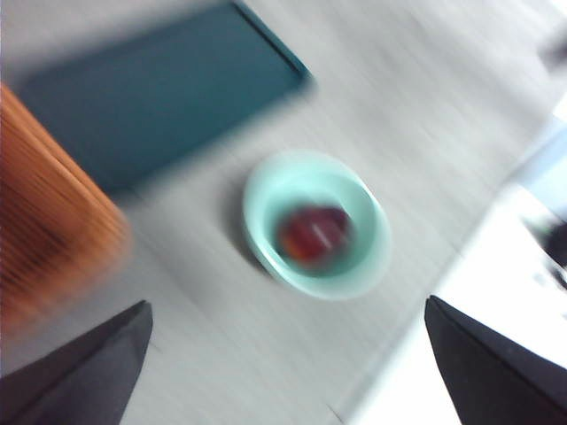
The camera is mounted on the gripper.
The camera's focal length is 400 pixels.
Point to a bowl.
(362, 265)
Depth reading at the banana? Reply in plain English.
I can't tell, because I don't see any banana.
